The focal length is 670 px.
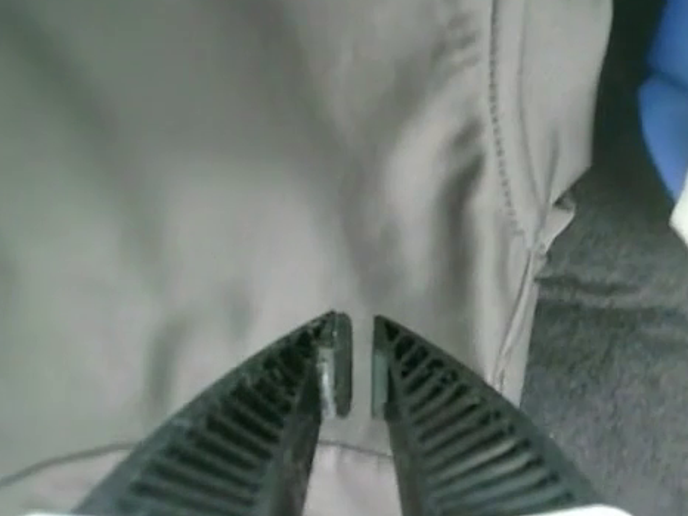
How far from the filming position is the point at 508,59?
6.27 inches

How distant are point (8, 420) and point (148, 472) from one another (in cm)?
10.8

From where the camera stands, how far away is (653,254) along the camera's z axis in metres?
0.184

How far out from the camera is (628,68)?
0.176 m

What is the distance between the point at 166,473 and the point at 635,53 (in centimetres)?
15.6

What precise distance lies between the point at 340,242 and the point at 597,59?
8.2cm

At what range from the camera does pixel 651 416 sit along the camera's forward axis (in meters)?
0.192

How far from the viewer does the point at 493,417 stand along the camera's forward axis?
0.328 feet

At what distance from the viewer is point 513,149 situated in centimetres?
16.5

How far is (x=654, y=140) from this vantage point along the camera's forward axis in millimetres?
159

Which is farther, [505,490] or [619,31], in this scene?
[619,31]

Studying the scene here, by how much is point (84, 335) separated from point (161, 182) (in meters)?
0.044

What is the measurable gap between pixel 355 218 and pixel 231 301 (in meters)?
0.039

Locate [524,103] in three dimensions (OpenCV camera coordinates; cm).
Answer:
(4.5, -3.9, 16.5)

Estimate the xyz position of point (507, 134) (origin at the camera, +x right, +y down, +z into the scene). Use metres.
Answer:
(0.040, -0.031, 0.164)

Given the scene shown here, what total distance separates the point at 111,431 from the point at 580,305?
0.130 meters

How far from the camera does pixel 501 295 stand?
178 mm

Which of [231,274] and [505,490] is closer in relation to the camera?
[505,490]

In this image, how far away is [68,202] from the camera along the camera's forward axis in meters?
0.172

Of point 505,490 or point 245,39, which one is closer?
point 505,490

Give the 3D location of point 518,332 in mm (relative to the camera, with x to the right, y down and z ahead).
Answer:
(48, 20, 184)
